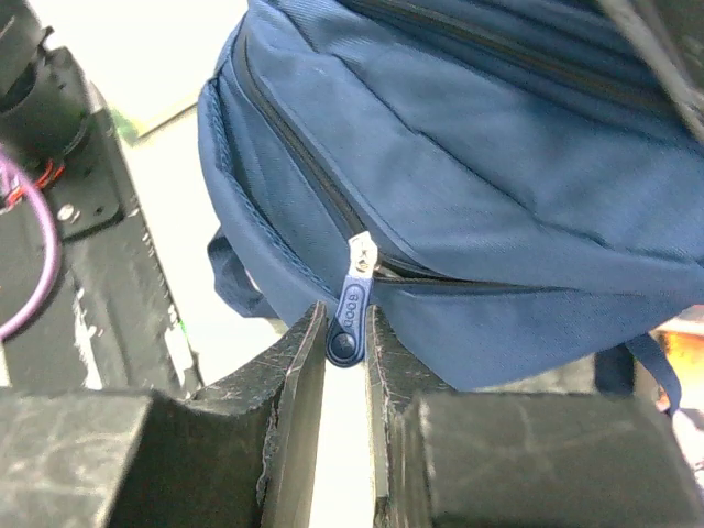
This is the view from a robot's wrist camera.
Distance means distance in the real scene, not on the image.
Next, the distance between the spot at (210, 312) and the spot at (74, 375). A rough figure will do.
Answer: 10 cm
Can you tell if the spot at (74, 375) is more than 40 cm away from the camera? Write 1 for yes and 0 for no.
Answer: 0
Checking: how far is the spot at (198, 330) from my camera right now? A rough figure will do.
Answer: The spot at (198, 330) sits about 31 cm away.
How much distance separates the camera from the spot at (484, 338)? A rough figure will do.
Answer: Maybe 17 cm.
